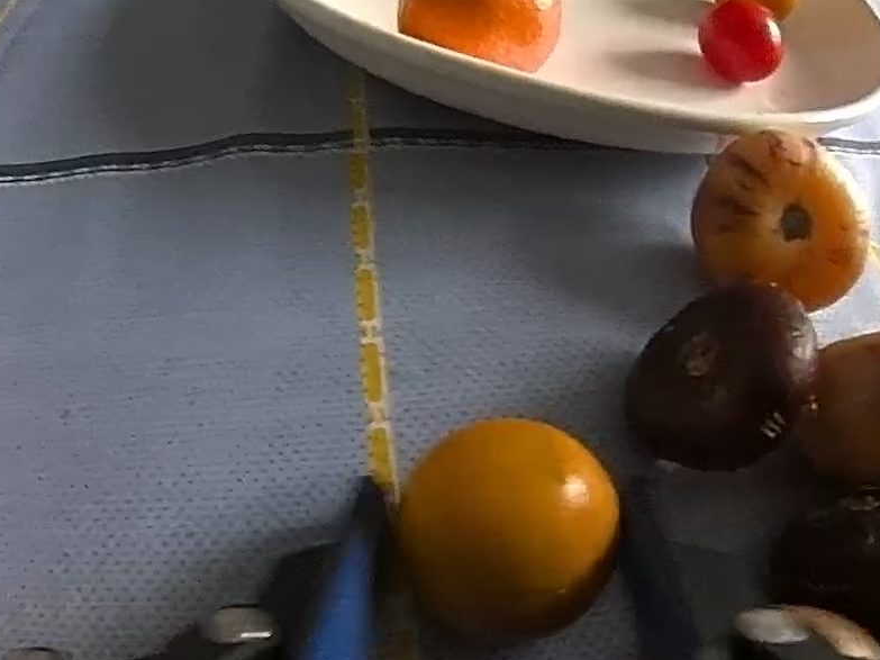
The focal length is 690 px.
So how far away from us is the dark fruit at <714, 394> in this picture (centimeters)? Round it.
Somewhere near 12 cm.
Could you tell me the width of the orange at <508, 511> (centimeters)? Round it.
That'd be about 3 cm.
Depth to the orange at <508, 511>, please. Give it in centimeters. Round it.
Its depth is about 10 cm.
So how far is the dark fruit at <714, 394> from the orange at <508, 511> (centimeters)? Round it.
Close to 5 cm.
